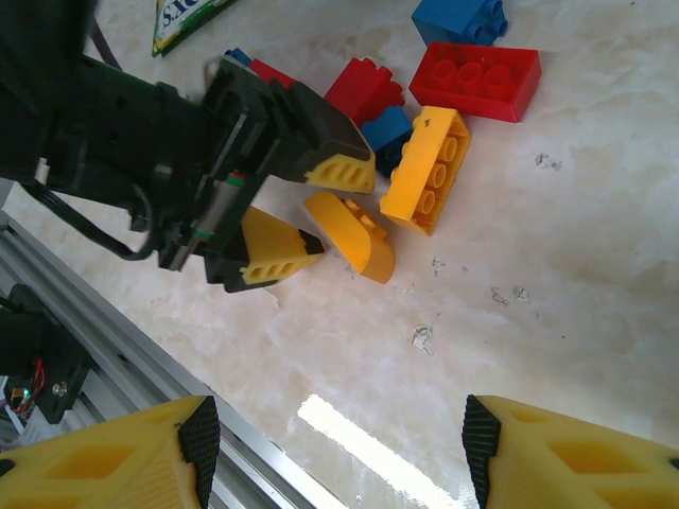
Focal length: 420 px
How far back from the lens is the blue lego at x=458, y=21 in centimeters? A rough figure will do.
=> 23 cm
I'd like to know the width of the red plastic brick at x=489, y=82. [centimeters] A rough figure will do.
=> 4 cm
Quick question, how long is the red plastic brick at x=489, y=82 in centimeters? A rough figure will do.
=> 7 cm
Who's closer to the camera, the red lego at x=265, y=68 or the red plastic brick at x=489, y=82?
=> the red plastic brick
